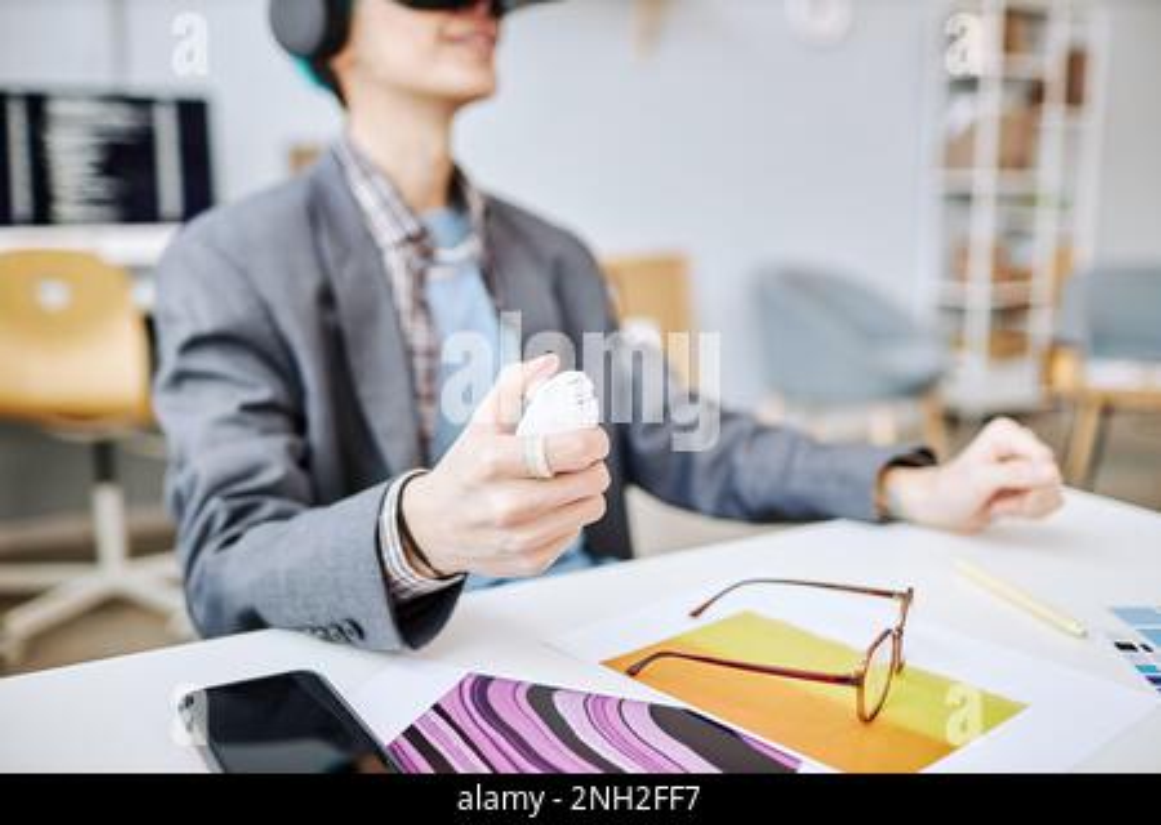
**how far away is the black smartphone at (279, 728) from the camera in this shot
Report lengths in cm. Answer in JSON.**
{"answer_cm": 80.6}

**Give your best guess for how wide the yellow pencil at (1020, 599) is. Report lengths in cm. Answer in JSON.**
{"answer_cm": 0.9}

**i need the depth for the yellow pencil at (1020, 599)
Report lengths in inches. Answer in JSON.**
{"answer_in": 38.7}

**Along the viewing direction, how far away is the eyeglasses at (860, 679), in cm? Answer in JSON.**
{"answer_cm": 85.9}

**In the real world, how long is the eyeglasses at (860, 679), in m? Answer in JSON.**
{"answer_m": 0.135}

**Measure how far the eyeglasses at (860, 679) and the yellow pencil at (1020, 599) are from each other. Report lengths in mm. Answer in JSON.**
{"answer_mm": 168}

